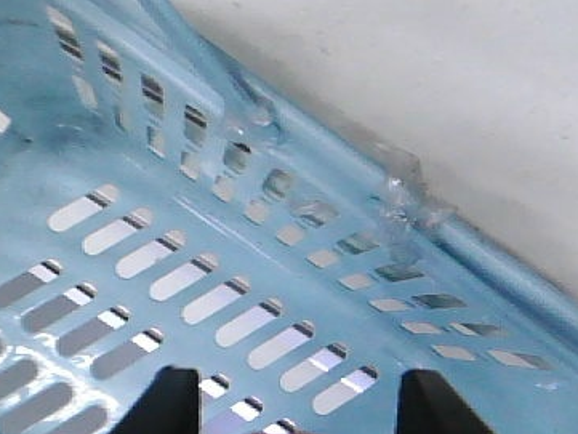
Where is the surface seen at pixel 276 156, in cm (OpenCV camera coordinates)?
(-0.4, -1.7, 22.2)

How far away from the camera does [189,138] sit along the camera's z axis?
0.275 m

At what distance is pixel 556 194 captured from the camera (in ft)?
0.961

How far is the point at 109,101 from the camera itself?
0.306 metres

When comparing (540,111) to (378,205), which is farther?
(540,111)

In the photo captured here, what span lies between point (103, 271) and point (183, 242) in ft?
0.125

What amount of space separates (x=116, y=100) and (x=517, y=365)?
172 mm

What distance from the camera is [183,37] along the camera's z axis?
0.213 m

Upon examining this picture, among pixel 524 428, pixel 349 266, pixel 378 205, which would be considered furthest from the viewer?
pixel 349 266

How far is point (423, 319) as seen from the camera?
294mm

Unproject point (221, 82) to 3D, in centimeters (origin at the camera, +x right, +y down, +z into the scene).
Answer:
(-1.8, -3.6, 21.4)

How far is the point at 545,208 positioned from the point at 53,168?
0.215 m

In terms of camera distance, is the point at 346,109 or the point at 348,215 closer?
the point at 348,215

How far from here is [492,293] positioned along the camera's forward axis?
8.50 inches

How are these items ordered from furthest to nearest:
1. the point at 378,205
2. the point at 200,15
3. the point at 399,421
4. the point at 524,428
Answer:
the point at 200,15 → the point at 524,428 → the point at 378,205 → the point at 399,421

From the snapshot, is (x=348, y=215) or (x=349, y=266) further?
(x=349, y=266)

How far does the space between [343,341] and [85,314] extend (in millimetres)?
117

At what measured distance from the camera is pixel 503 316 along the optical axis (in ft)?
0.724

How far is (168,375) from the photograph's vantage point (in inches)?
4.62

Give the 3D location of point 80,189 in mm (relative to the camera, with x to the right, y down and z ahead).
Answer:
(-95, -12, 363)

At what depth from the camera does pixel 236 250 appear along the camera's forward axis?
0.359 metres

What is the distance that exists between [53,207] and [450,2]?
19.7 centimetres

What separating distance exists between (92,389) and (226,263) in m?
0.081
